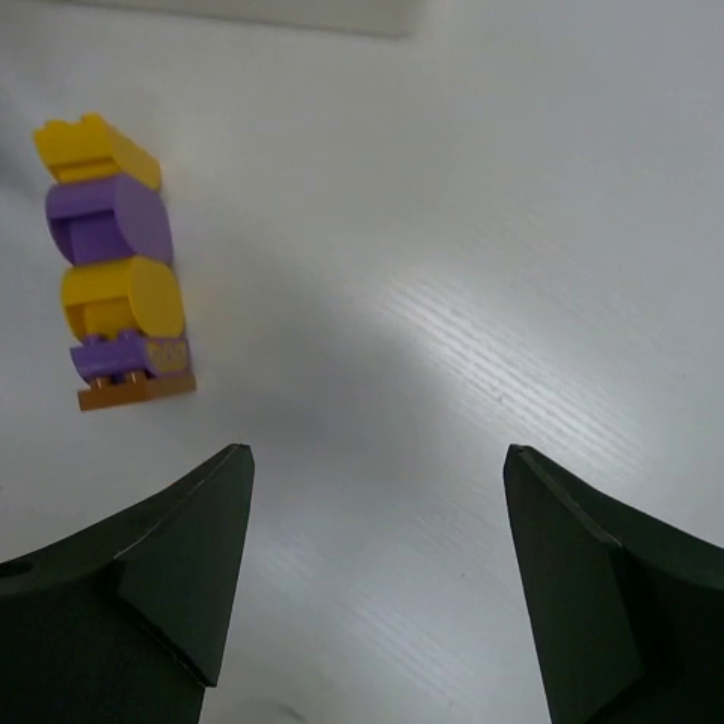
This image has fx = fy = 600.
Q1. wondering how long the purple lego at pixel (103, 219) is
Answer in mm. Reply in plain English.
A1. Probably 57 mm.

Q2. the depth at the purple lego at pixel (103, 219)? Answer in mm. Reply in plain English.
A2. Looks like 260 mm.

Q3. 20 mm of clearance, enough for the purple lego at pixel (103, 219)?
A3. Nope

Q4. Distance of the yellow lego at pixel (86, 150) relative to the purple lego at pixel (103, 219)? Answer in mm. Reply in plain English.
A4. Roughly 31 mm in a straight line.

